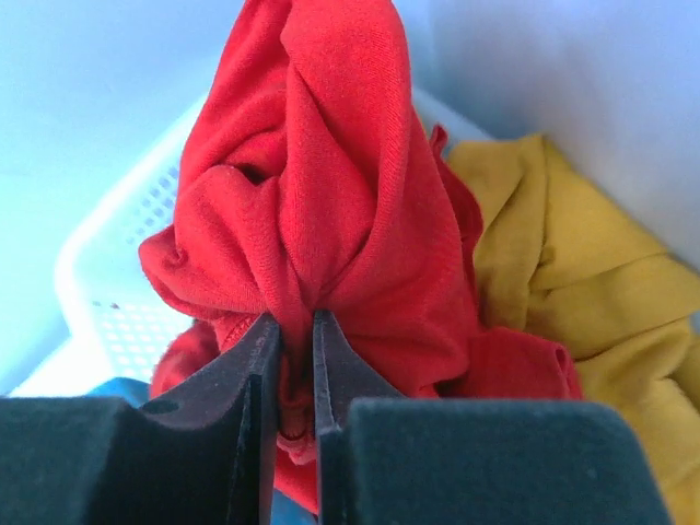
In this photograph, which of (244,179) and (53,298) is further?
(53,298)

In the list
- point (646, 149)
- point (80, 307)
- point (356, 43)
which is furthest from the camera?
point (80, 307)

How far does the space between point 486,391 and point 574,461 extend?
0.15 meters

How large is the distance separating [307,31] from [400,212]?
0.189ft

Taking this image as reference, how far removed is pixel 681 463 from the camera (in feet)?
0.58

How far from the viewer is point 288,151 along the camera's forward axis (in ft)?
0.41

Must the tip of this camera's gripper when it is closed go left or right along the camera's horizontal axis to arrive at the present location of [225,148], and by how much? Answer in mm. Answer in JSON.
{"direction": "left", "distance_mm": 23}

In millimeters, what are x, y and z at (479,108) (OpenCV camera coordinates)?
(76, -92, 287)

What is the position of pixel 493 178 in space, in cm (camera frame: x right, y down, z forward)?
(6.9, -4.0, 23.4)

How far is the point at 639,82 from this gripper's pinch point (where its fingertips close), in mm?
144

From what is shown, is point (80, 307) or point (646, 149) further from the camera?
point (80, 307)

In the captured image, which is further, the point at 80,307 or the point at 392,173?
the point at 80,307

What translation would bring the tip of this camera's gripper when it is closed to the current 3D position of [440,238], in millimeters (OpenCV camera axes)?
(45, -26, 6)

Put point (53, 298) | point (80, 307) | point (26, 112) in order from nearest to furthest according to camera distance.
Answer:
point (26, 112) → point (80, 307) → point (53, 298)

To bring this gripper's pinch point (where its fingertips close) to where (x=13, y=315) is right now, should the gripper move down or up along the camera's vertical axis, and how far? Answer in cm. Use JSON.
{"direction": "down", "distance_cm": 2.8}

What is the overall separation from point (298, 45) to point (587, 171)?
6.49 inches

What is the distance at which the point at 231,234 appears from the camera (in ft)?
0.43

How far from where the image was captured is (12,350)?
0.42 meters

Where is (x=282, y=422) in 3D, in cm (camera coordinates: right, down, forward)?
(-1.7, 4.0, 11.9)

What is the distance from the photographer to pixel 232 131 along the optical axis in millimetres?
144

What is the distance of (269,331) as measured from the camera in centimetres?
11.8

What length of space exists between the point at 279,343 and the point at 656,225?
7.22 inches

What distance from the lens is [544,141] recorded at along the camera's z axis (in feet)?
0.80

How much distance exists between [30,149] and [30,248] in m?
0.10

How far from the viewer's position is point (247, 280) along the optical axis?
0.411 feet

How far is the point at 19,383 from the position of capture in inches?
17.62

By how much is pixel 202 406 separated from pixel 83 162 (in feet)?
1.04
